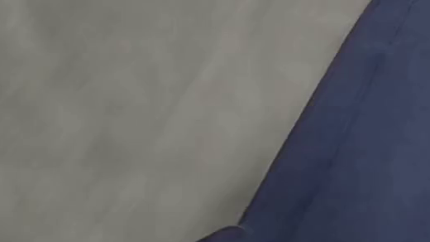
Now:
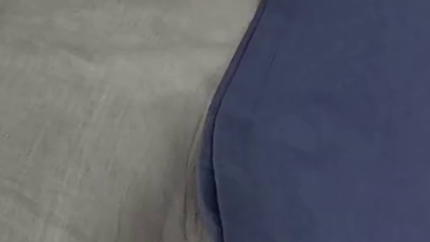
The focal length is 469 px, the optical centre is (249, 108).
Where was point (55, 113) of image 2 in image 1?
out of view
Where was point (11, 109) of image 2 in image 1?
out of view
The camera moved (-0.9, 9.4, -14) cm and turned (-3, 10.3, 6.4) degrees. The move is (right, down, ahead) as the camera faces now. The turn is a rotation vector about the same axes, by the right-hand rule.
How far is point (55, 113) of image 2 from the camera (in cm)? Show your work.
Match in image 1: out of view, so can't triangulate
Depth ≈ 25.0 cm
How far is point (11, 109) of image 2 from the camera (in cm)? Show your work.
Match in image 1: out of view, so can't triangulate
Depth ≈ 24.4 cm
